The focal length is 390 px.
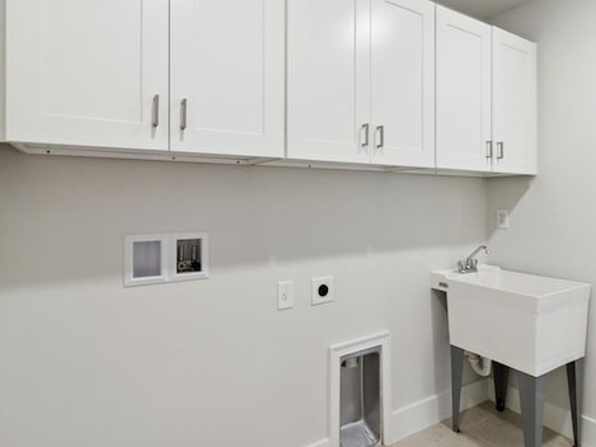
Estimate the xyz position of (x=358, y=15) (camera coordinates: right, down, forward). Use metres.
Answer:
(0.26, -0.87, 1.59)

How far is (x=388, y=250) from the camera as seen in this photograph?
7.00 feet

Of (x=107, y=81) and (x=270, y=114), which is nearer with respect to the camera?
(x=107, y=81)

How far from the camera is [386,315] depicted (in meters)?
2.14

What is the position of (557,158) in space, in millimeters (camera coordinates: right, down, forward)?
(1498, -379, 2195)

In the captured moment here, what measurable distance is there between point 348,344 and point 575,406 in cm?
127

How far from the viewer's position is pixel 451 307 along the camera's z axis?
2.17 meters

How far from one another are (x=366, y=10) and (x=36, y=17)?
1196 millimetres

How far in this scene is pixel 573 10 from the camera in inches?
82.2

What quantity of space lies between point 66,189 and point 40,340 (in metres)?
0.52

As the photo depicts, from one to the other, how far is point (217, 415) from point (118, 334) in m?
0.55

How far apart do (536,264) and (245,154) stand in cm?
194

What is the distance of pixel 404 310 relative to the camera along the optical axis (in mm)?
2208

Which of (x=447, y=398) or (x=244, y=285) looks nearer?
(x=244, y=285)

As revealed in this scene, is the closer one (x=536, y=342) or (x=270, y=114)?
(x=270, y=114)

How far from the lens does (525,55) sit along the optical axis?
221 cm

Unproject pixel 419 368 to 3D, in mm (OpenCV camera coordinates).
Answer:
(717, 850, 2290)

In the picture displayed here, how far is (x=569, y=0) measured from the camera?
82.8 inches

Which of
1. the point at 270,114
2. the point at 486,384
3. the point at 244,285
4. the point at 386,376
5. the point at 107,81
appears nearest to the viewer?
the point at 107,81

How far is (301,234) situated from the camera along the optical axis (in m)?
1.85

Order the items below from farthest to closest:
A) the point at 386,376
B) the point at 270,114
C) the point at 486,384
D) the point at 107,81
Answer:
1. the point at 486,384
2. the point at 386,376
3. the point at 270,114
4. the point at 107,81

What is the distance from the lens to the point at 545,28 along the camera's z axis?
7.28 ft

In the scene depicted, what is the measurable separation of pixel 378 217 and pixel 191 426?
1306 millimetres
